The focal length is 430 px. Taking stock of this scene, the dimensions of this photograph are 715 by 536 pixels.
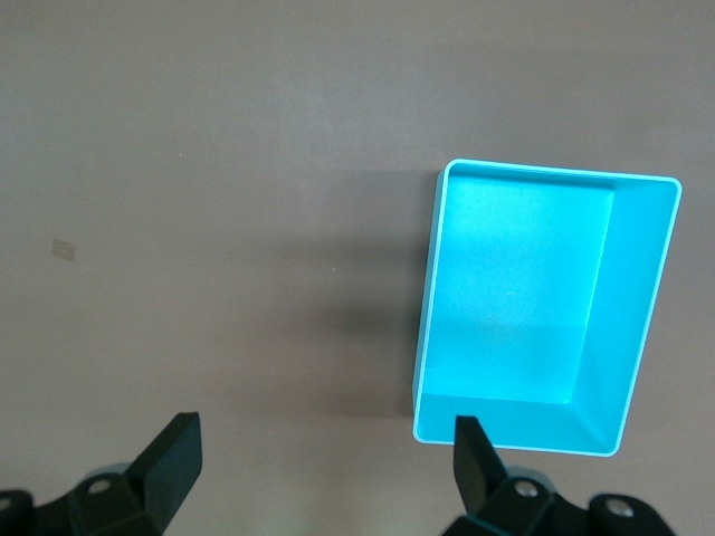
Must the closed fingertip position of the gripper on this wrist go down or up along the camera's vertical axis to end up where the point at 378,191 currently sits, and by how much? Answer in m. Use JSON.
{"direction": "up", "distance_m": 0.156}

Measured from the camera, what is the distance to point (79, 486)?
10.4 centimetres

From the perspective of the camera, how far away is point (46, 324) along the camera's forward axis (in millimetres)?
580

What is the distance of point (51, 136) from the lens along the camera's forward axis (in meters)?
0.526

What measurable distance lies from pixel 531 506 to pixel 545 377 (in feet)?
1.767

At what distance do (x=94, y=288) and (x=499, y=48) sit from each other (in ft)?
1.935

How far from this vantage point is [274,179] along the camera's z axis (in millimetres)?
533

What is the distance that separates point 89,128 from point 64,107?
3.7 centimetres

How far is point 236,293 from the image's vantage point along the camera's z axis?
0.566 m

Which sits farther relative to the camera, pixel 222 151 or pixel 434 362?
pixel 434 362

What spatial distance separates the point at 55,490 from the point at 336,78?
0.710 metres

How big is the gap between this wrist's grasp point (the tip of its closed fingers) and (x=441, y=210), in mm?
318

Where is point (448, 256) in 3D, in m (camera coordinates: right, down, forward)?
(0.112, -0.017, 0.550)

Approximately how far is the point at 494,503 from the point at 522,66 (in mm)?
519

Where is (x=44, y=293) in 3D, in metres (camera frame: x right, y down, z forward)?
(-0.421, 0.031, 0.570)

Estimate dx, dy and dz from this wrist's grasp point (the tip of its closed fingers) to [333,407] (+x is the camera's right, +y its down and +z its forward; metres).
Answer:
(-0.026, 0.131, 0.435)

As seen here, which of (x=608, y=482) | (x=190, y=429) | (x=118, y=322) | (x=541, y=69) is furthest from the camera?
(x=608, y=482)

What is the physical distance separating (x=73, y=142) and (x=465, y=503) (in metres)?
0.598

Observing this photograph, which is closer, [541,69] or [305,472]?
[541,69]

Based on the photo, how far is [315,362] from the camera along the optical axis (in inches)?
23.04

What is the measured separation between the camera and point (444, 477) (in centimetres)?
62.1

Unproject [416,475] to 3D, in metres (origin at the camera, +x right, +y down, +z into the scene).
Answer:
(0.081, 0.297, 0.621)

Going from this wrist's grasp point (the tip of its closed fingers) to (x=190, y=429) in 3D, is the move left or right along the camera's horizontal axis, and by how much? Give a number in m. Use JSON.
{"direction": "left", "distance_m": 0.045}

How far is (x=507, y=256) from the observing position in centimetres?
54.9

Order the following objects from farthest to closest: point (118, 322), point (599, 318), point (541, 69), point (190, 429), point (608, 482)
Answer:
point (608, 482) > point (118, 322) > point (599, 318) > point (541, 69) > point (190, 429)

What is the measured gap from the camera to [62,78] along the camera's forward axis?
0.512 metres
